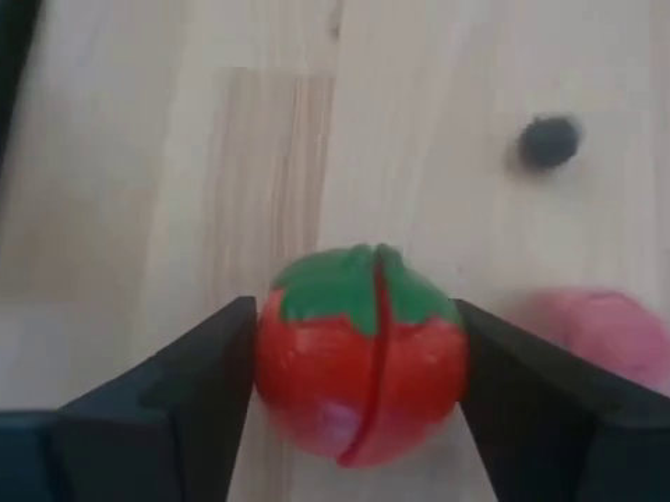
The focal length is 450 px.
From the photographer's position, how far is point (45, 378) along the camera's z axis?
0.11m

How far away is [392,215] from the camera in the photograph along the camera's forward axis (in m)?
0.12

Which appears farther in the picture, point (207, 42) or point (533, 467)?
point (207, 42)

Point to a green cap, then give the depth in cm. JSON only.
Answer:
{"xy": [331, 286], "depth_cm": 9.4}

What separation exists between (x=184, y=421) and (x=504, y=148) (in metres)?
0.11

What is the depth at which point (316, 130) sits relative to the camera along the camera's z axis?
0.13 metres

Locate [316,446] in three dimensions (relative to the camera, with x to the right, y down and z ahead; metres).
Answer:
(-0.004, 0.039, 0.090)

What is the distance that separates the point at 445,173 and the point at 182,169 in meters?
0.07

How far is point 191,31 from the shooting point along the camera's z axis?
0.13m

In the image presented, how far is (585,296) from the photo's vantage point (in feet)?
0.39

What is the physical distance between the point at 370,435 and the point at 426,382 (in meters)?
0.01

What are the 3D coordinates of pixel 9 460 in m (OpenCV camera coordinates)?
(-0.027, 0.017, 0.036)

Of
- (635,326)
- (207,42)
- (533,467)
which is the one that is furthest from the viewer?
(207,42)

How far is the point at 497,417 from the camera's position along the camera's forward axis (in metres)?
0.08

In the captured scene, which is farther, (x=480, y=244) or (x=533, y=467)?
(x=480, y=244)

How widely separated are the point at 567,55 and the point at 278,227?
10.0cm

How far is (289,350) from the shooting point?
0.289 ft

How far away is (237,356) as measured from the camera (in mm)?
86
